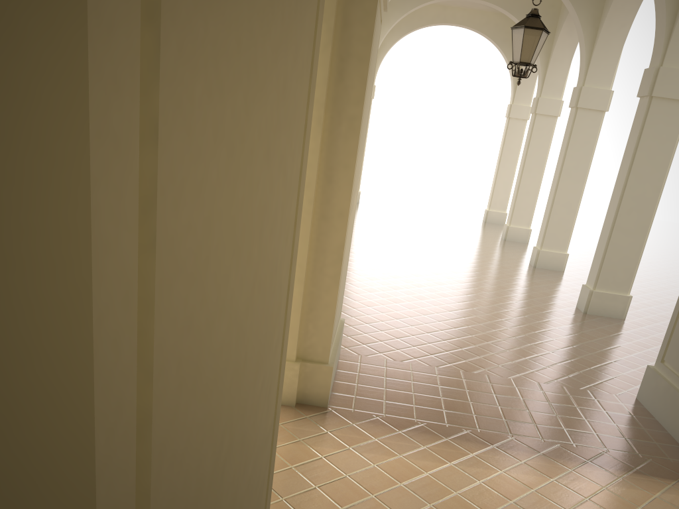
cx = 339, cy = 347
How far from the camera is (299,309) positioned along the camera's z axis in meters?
5.12

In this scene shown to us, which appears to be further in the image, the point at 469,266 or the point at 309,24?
the point at 469,266

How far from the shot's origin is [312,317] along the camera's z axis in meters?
5.25

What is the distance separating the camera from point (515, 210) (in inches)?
675

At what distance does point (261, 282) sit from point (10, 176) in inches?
33.8

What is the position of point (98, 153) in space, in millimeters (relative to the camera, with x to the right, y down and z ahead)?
(-204, -164, 492)

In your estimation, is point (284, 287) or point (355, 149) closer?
point (284, 287)

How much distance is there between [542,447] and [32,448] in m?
5.26

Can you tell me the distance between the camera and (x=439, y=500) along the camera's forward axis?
4318mm

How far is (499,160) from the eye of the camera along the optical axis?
800 inches

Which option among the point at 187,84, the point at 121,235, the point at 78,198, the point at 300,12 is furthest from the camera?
the point at 300,12

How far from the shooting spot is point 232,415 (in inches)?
48.8

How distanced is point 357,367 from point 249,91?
221 inches

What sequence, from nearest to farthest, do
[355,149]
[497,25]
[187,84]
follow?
[187,84]
[355,149]
[497,25]

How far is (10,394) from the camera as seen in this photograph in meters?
0.56

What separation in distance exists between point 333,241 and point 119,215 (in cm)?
452

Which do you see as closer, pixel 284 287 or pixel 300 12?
pixel 300 12

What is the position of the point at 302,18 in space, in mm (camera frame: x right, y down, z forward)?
(-85, -764, 1348)

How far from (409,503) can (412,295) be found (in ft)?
19.6

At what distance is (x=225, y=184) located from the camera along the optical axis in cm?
90

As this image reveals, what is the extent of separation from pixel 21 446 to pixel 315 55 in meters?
1.43

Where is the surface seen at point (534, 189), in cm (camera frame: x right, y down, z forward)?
(568, -460, 1689)

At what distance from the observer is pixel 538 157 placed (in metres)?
16.6
